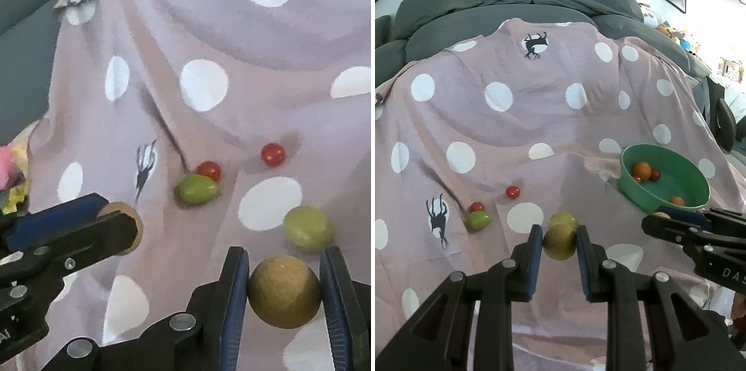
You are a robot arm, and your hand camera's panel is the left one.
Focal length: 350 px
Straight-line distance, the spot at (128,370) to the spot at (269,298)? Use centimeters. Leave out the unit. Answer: 5.3
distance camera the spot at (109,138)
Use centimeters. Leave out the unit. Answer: 52.1
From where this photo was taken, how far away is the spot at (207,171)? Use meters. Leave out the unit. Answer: 0.403
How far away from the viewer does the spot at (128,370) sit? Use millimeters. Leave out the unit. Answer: 74
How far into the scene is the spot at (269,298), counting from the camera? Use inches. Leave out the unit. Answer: 4.2
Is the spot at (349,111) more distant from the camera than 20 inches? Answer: no
